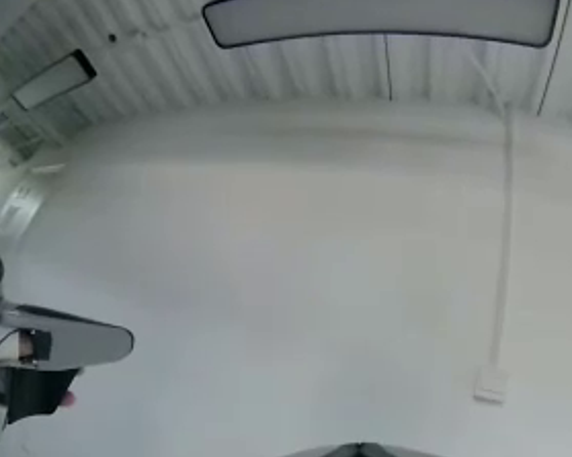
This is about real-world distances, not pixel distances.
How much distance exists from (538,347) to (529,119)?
42.87 inches

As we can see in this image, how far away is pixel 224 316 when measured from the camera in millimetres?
1058

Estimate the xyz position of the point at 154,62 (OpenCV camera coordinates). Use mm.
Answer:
(-855, -1065, 1949)

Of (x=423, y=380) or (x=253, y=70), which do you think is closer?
(x=423, y=380)

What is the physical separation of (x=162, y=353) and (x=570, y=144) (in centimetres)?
186.2

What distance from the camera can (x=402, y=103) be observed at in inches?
57.50

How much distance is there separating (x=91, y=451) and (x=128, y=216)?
1.128m

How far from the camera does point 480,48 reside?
109.7 centimetres

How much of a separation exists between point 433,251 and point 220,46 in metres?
1.159

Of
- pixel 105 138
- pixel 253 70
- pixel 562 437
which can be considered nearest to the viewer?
pixel 562 437

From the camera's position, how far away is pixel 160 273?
1304 millimetres

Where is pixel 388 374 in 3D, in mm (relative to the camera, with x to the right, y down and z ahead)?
(272, 396, 747)

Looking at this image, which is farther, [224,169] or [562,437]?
[224,169]

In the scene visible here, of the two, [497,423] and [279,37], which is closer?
[497,423]

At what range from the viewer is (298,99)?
1.768 m

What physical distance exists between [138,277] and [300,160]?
870mm

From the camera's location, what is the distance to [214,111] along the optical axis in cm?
201.5

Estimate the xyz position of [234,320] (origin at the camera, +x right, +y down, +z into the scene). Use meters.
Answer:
(-0.181, 0.305, 1.033)

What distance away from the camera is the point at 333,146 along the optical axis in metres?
1.406

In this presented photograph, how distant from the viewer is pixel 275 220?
1.244 meters

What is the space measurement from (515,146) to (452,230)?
21.71 inches

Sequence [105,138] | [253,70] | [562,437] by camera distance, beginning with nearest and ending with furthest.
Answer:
[562,437]
[253,70]
[105,138]

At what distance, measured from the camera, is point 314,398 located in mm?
781
